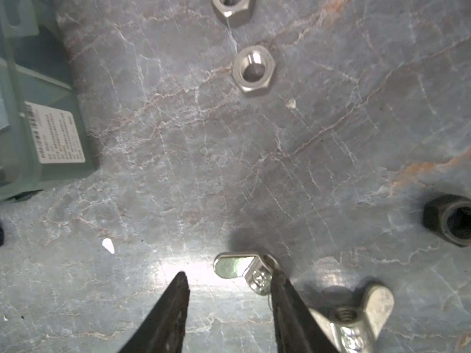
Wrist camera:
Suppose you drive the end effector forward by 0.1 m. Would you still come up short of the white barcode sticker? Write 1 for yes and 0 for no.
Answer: 0
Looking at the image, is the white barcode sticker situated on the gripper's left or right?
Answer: left
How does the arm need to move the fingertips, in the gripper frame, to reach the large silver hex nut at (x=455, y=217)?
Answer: 0.115 m to the right, 0.022 m up and 0.016 m forward
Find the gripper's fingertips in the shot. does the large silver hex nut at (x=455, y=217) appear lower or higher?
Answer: higher
